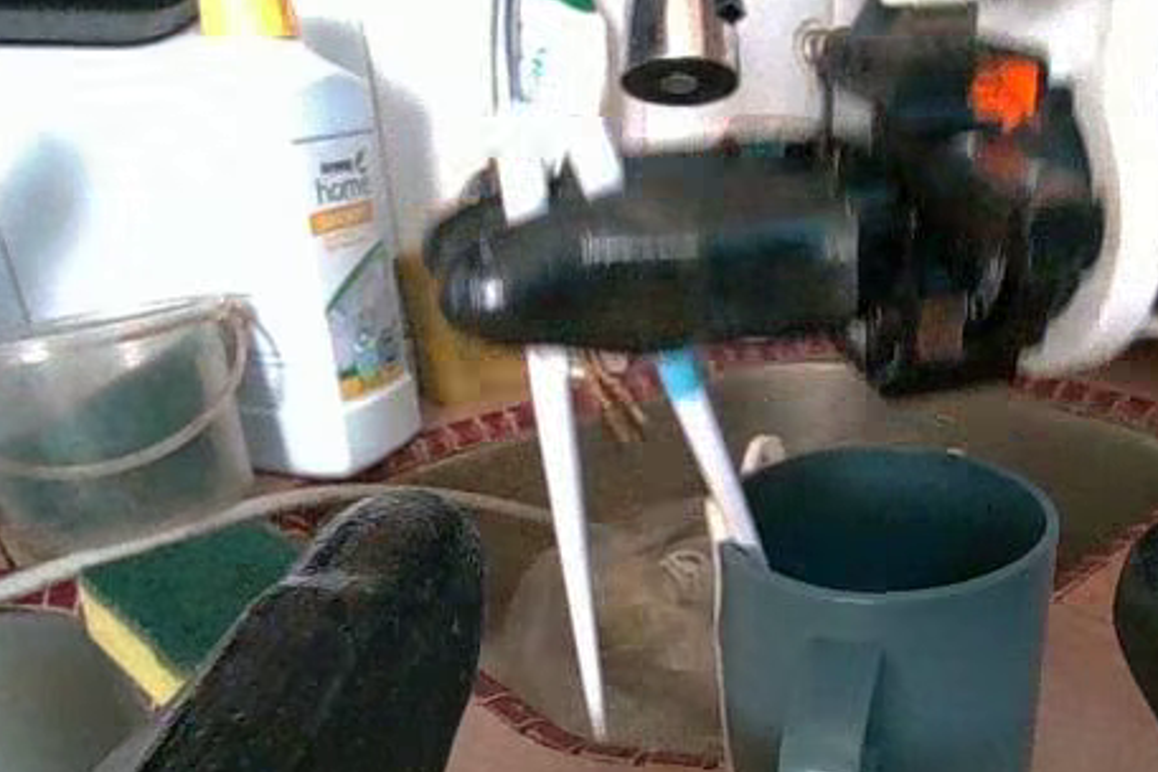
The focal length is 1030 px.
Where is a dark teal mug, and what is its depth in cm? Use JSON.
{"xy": [892, 664], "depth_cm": 21.2}
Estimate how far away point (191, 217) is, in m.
0.470
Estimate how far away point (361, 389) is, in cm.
50.0
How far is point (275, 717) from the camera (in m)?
0.064
